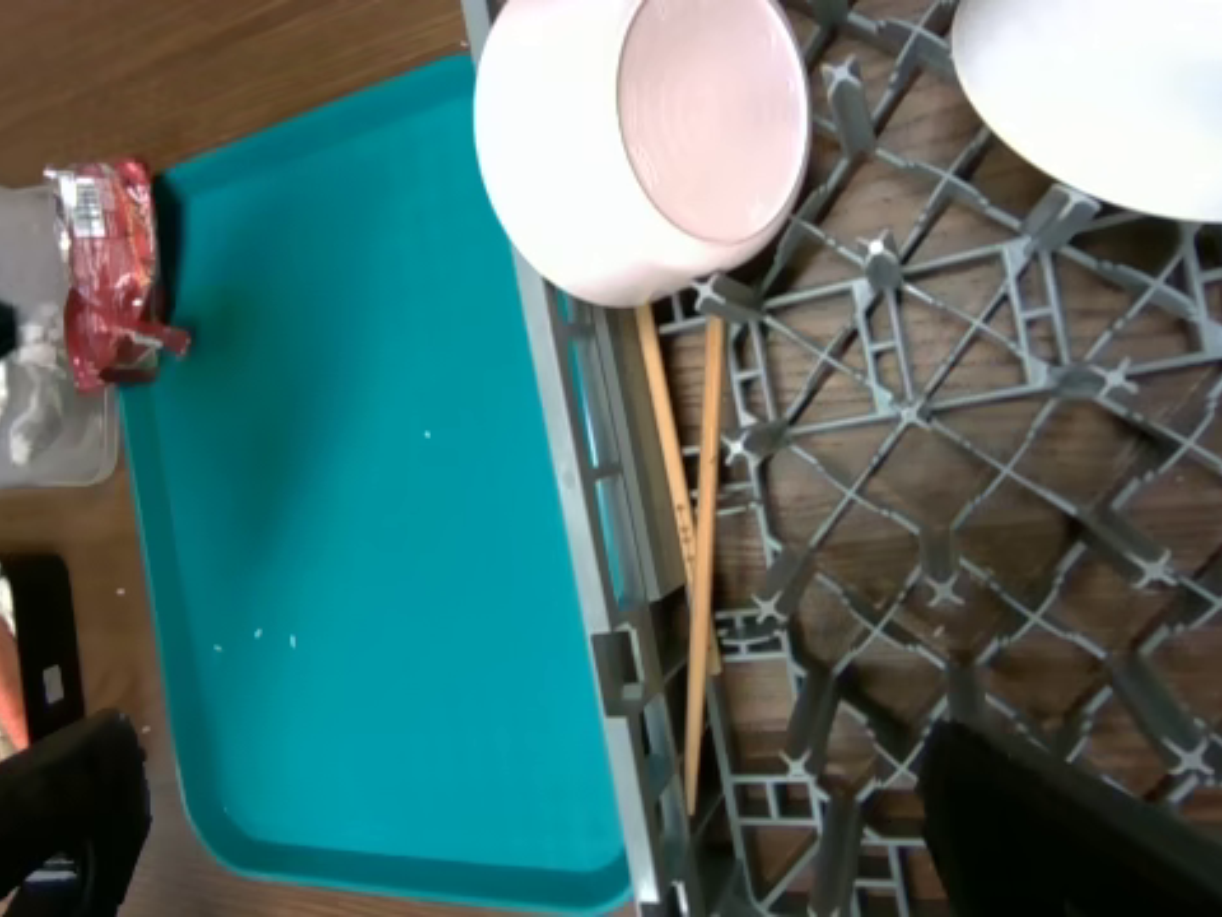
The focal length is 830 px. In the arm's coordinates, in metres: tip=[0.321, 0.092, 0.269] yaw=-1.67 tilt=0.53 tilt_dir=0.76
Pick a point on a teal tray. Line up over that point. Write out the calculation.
Teal tray: pixel (385, 724)
Where the gripper would land: (802, 486)
Gap right in the image ≈ -0.211 m
Gap up in the image ≈ -0.143 m
Image right, in the arm's axes = (cos(yaw), sin(yaw)) = (cos(-1.67), sin(-1.67)) = (-0.099, -0.995)
Image up, in the arm's axes = (-sin(yaw), cos(yaw)) = (0.995, -0.099)
Move = gap right × image right + gap up × image up = -0.211 × (-0.099, -0.995) + (-0.143) × (0.995, -0.099) = (-0.121, 0.224) m
New position = tip + move = (0.321, 0.092) + (-0.121, 0.224) = (0.200, 0.316) m
Distance to move = √((-0.121)² + 0.224²) = 0.255 m
Lined up to begin with (within 0.02 m)? 0.255 ≥ 0.02, so no
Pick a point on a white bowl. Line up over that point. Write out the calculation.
White bowl: pixel (640, 92)
Where the gripper would land: (802, 486)
Gap right in the image ≈ -0.036 m
Gap up in the image ≈ 0.125 m
Image right, in the arm's axes = (cos(yaw), sin(yaw)) = (cos(-1.67), sin(-1.67)) = (-0.099, -0.995)
Image up, in the arm's axes = (-sin(yaw), cos(yaw)) = (0.995, -0.099)
Move = gap right × image right + gap up × image up = -0.036 × (-0.099, -0.995) + 0.125 × (0.995, -0.099) = (0.128, 0.023) m
New position = tip + move = (0.321, 0.092) + (0.128, 0.023) = (0.449, 0.115) m
Distance to move = √(0.128² + 0.023²) = 0.130 m
Lined up to begin with (within 0.02 m)? 0.130 ≥ 0.02, so no
